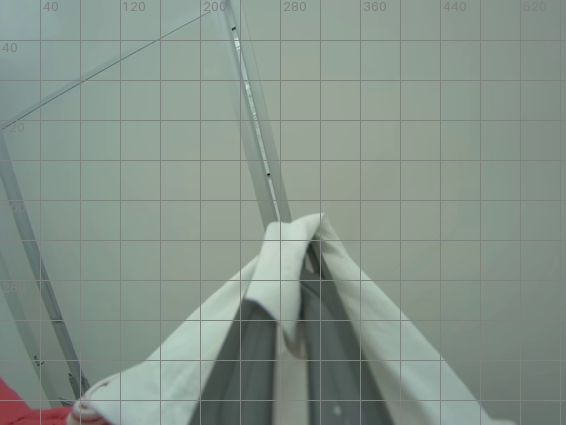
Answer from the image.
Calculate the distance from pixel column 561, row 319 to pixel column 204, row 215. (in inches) 26.2 in.
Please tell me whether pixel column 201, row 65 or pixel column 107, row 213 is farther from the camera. Pixel column 107, row 213.
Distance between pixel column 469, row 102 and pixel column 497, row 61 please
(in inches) 2.7 in.
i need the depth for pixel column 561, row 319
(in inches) 18.1 in.
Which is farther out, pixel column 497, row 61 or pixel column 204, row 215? Pixel column 204, row 215.
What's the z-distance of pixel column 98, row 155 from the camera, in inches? 26.4 in.
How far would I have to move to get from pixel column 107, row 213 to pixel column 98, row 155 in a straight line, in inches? 5.4 in.
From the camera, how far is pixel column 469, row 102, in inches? 17.4 in.
